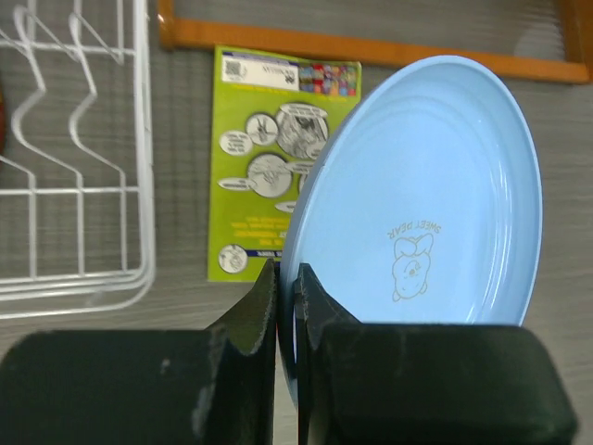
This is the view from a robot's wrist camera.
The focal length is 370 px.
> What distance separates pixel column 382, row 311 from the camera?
191 millimeters
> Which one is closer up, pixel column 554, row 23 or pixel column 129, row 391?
Pixel column 129, row 391
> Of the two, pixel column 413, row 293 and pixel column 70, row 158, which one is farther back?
Pixel column 70, row 158
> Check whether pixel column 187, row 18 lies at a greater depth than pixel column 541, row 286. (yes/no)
No
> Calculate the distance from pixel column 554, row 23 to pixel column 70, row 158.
557 millimeters
